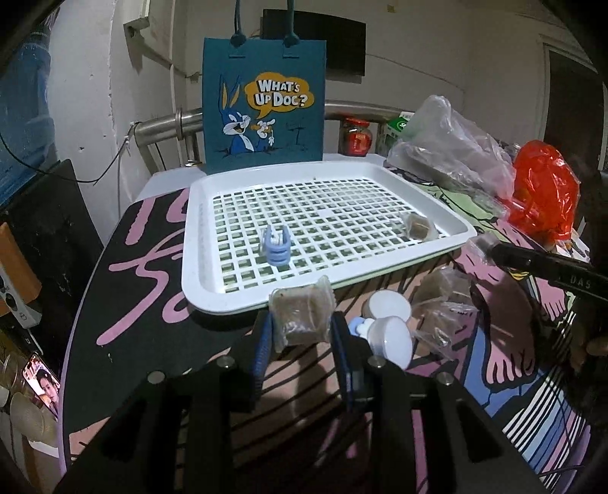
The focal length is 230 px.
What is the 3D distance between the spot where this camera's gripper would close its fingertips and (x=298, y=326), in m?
0.014

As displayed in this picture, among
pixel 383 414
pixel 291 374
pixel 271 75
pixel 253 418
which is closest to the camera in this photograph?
pixel 383 414

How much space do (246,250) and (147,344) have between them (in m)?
0.125

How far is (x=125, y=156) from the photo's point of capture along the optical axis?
33.8 cm

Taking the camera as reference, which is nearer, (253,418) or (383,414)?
(383,414)

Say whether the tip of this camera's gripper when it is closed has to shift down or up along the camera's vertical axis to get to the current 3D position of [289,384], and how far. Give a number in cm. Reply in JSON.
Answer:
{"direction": "down", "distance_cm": 4.7}

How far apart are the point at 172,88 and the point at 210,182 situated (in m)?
0.840

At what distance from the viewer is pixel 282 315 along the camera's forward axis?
118 millimetres

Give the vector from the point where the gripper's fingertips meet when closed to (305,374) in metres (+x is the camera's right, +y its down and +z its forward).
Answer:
(0.003, 0.043, 0.009)

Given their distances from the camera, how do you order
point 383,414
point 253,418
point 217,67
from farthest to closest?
1. point 217,67
2. point 253,418
3. point 383,414

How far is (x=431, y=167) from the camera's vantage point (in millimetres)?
419

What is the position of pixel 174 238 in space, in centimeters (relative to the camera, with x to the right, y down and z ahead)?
(-15.3, -2.3, 25.2)

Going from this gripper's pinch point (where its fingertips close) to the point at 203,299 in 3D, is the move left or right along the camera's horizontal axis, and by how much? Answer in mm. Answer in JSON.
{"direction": "left", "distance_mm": 64}

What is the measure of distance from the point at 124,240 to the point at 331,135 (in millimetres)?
1686

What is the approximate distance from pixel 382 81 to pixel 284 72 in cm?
164.5

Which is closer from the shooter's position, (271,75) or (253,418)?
(253,418)

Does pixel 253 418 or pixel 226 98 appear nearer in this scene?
pixel 253 418

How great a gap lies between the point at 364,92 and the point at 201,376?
6.551 ft

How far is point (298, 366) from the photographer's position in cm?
14.4

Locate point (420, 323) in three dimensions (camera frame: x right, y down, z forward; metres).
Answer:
(0.099, 0.056, 0.171)

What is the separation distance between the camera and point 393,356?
0.124m

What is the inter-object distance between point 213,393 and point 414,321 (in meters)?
0.166

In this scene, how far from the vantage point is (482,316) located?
17.0 centimetres

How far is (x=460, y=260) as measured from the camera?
23.7 cm

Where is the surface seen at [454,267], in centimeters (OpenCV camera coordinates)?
(17.6, 1.2, 22.7)

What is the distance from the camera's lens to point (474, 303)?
184mm

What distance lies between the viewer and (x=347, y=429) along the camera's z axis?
0.357 feet
